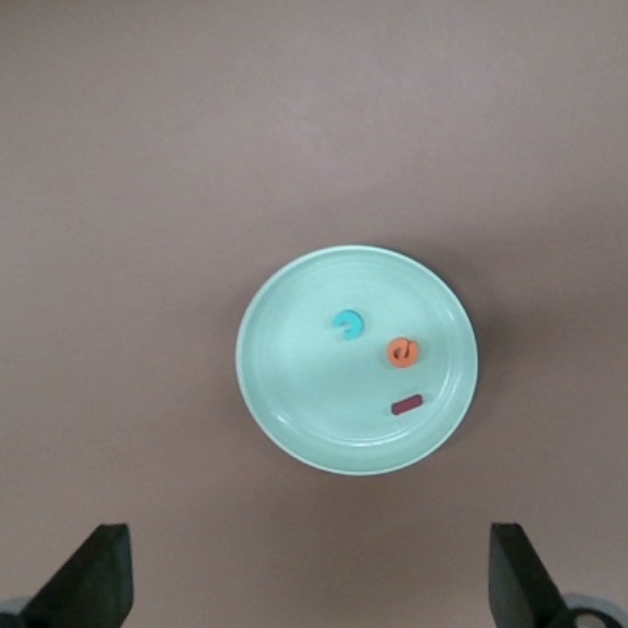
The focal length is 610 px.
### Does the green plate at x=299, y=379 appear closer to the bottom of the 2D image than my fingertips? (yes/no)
No

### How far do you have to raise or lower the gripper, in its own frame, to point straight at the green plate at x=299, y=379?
0.031 metres down

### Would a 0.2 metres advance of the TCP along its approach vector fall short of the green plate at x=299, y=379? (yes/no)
Yes

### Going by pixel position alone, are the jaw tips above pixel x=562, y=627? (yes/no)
Yes

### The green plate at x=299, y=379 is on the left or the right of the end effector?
Left

